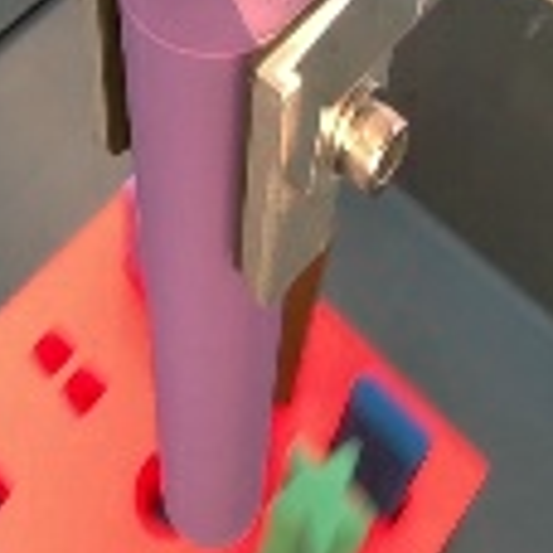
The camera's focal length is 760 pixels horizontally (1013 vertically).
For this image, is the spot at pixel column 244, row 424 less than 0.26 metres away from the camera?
Yep.
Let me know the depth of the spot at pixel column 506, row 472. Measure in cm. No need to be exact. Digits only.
45
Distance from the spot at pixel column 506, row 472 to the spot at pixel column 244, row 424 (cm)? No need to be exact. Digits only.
31
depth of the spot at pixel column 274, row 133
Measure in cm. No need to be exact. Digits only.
11
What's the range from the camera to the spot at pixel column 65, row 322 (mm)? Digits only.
398
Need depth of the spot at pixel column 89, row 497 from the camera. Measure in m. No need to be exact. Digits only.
0.36
